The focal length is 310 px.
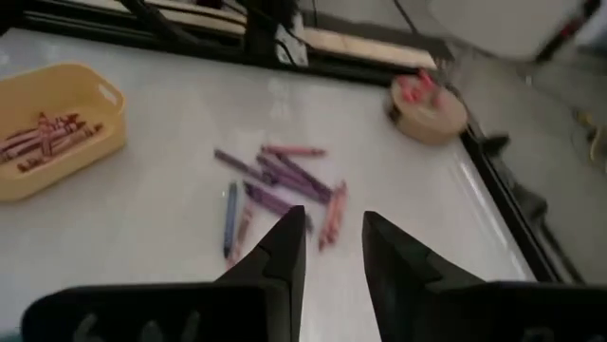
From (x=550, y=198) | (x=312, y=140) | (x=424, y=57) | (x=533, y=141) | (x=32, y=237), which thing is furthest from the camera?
(x=533, y=141)

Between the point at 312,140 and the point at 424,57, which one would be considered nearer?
the point at 312,140

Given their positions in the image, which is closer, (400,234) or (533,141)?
(400,234)

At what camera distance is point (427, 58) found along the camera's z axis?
0.703 m

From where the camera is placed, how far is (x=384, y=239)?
80mm

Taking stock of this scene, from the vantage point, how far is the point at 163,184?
344 millimetres

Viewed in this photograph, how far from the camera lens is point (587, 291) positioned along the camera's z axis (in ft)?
0.120

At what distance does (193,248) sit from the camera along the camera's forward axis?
1.018ft

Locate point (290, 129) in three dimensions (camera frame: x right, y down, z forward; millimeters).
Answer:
(-22, -61, 449)

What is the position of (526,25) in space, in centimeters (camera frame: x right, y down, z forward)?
(26.2, -17.3, 36.0)

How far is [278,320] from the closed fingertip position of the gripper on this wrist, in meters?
0.066

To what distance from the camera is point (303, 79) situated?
0.536 metres

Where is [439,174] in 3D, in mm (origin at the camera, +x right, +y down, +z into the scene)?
(207, 4, 473)

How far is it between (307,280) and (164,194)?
18.3 centimetres

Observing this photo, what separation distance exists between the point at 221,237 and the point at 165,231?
0.057 m

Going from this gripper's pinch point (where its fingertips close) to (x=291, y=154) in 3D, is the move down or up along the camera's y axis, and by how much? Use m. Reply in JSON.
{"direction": "up", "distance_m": 0.042}

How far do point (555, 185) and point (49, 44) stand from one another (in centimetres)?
261.6

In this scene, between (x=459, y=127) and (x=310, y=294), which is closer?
(x=310, y=294)

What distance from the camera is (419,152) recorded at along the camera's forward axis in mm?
493

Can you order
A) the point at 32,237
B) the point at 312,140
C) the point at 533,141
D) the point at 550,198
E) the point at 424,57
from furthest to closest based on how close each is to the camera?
1. the point at 533,141
2. the point at 550,198
3. the point at 424,57
4. the point at 312,140
5. the point at 32,237

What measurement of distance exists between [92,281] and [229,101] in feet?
0.932

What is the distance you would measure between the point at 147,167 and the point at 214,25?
0.331m

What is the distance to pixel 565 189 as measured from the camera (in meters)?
2.044

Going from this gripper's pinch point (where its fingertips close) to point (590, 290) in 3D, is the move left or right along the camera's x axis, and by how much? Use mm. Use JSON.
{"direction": "right", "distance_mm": 24}

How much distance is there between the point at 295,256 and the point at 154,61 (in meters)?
0.492

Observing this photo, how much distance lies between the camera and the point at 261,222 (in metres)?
0.348

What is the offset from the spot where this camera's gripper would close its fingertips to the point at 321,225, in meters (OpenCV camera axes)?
(0.008, 0.046, 0.256)
